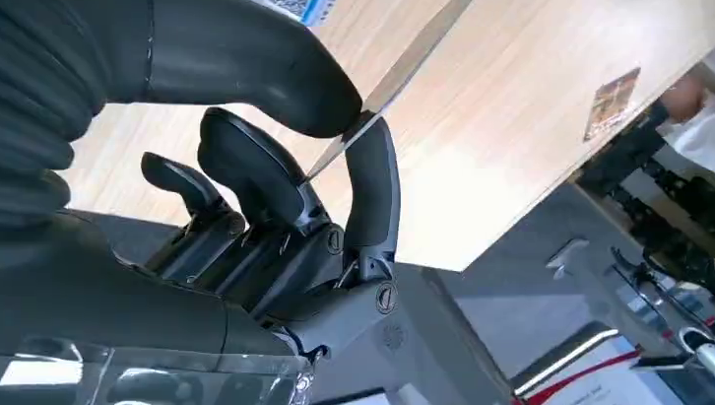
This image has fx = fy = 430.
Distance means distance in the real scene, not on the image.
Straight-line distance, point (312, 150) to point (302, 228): 0.183 m.
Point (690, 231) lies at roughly 1.818 m from the camera.
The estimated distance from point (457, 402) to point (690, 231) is 1.352 m.
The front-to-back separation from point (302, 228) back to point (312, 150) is 0.176 m.
